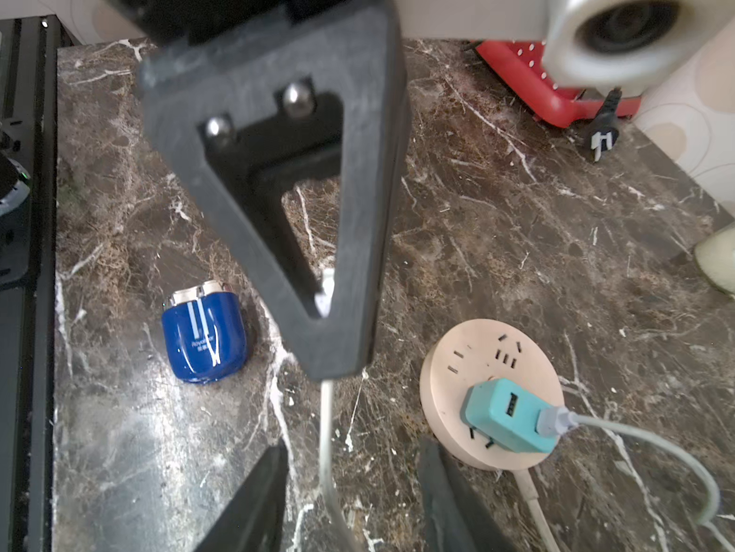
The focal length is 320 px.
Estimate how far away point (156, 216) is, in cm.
31.0
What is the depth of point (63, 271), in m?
0.277
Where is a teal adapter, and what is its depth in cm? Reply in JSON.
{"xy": [500, 409], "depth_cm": 18.2}
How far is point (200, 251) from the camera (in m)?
0.297
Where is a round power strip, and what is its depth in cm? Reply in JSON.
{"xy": [484, 350], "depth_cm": 24.6}
